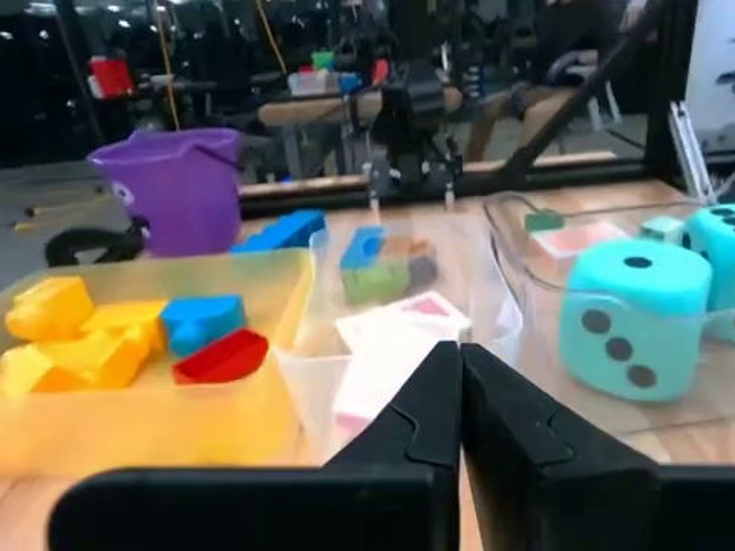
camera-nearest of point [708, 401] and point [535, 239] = point [708, 401]
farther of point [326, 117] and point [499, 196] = point [326, 117]
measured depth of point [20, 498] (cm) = 31.3
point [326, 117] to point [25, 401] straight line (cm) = 179.6
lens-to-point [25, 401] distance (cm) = 29.1
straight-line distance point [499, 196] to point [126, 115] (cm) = 486.2
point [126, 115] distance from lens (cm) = 472.7
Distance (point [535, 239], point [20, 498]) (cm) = 46.4
